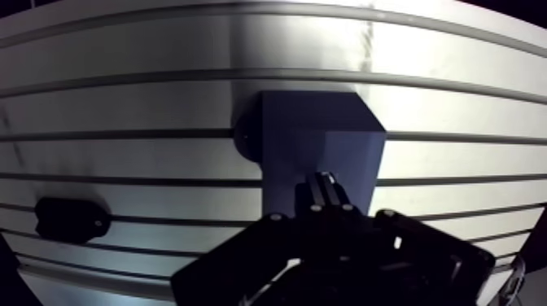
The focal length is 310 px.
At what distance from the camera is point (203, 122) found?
0.249 meters

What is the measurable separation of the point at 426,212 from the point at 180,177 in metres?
0.257

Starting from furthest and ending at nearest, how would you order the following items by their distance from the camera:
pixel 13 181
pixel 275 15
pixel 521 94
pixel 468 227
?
pixel 468 227 > pixel 13 181 > pixel 521 94 > pixel 275 15

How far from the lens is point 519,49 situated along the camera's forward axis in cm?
20.7

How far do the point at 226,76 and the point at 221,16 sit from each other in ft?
0.157

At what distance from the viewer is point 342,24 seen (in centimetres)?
20.7

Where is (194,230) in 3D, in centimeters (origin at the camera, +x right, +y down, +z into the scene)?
(-6.9, 7.7, 31.1)

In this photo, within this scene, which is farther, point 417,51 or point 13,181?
point 13,181

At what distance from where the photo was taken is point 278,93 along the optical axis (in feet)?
0.747

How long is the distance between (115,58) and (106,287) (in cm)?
31.2

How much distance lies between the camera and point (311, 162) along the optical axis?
7.31 inches

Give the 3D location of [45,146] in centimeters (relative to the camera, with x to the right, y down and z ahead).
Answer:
(-21.7, -0.9, 26.0)

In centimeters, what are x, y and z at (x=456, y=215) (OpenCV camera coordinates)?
(22.8, 6.9, 31.0)

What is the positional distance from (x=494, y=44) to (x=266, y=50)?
20.3 cm

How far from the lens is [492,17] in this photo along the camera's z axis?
0.634ft

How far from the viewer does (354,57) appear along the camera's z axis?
0.722 ft

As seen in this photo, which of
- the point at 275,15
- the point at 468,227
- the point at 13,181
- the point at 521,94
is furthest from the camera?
the point at 468,227

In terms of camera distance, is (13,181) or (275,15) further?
(13,181)

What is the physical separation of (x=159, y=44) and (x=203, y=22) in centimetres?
3.8

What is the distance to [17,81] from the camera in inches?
8.80

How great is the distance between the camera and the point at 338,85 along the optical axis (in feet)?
0.764

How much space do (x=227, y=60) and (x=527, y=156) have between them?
34.3cm
